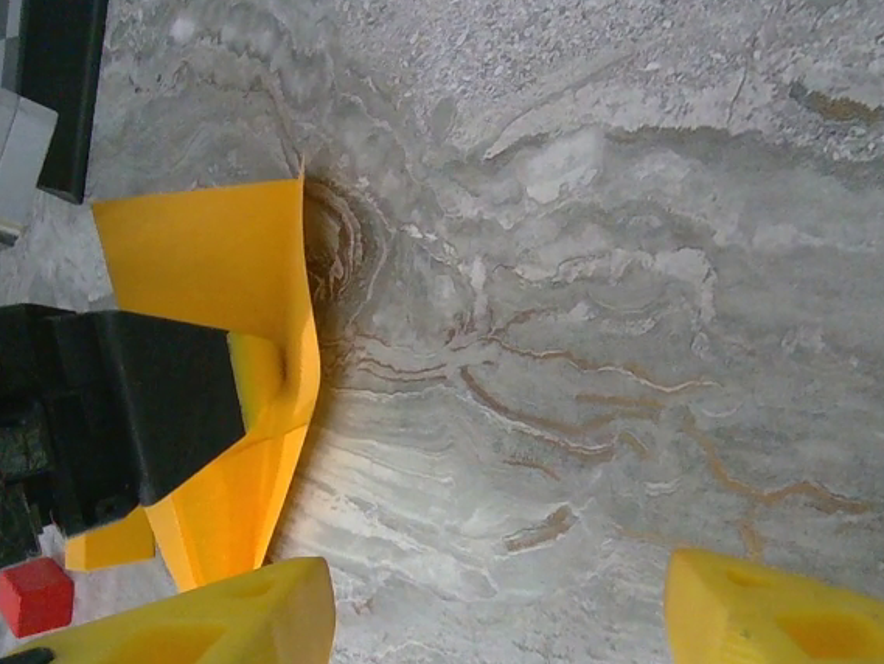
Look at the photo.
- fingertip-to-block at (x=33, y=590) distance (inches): 17.2
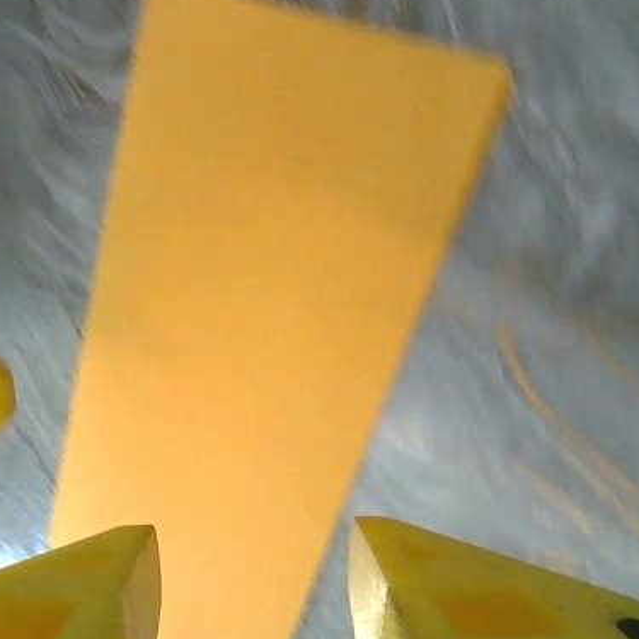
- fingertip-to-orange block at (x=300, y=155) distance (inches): 3.7
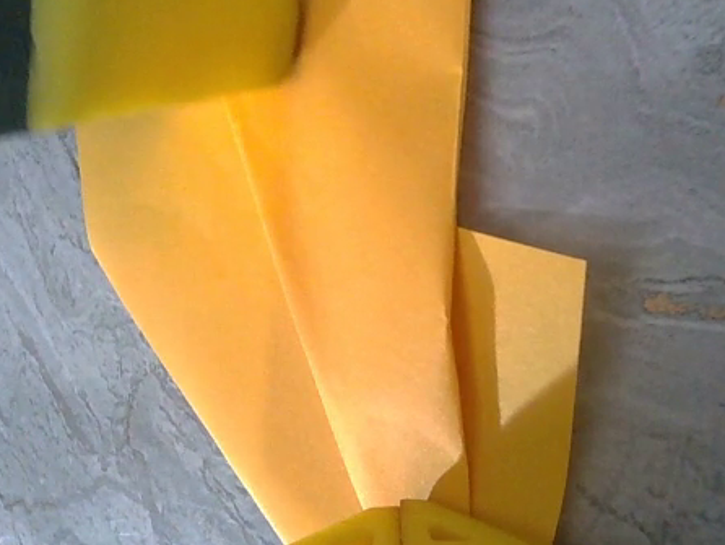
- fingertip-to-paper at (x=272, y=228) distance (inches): 2.1
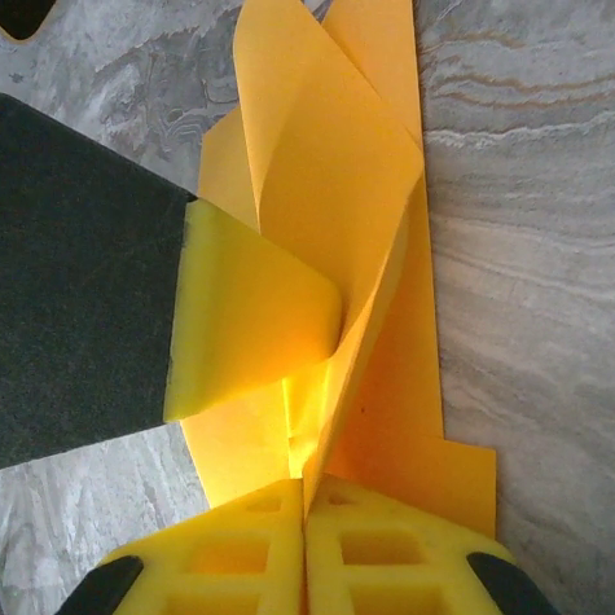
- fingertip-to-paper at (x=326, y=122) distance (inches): 3.3
